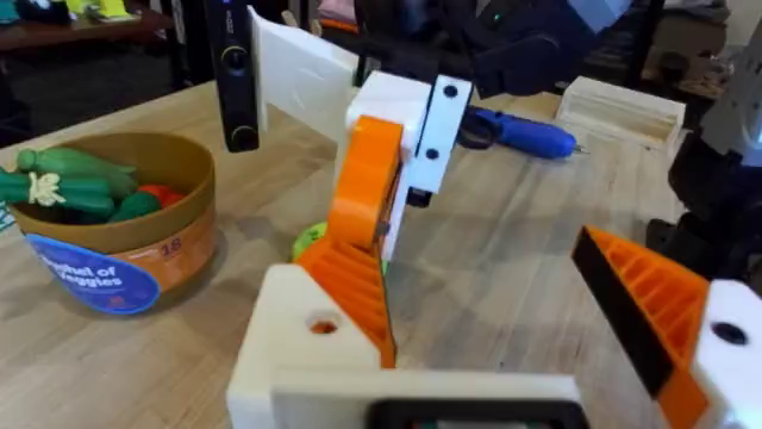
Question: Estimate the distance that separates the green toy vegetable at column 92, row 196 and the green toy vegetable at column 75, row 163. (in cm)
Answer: 4.6 centimeters.

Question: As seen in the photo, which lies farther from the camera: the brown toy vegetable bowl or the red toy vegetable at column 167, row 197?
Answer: The red toy vegetable.

